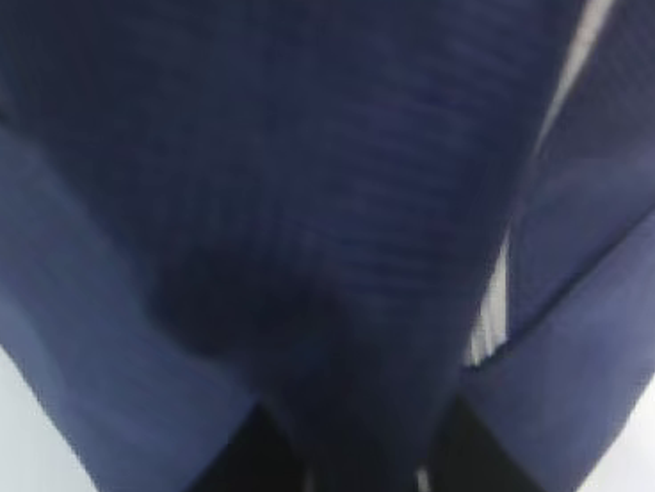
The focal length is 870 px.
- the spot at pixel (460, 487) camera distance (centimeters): 8
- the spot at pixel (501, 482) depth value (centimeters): 8
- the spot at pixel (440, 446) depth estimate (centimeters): 9
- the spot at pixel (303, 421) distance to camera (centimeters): 9
